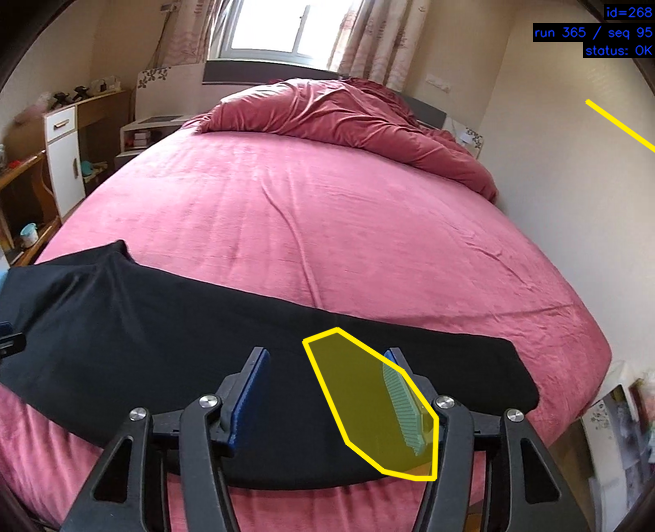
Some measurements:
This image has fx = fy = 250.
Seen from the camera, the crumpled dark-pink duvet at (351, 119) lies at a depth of 101.4 centimetres.
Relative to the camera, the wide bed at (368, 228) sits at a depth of 51.4 centimetres.
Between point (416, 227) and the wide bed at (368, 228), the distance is 15.8 centimetres.
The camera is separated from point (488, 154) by 177.7 centimetres.
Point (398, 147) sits 107.6 centimetres from the camera.
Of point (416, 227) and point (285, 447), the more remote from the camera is point (416, 227).
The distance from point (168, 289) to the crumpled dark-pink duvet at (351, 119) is 114.2 centimetres.
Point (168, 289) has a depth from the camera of 26.8 centimetres.
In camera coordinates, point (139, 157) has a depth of 61.2 centimetres.
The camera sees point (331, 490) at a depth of 17.7 centimetres.
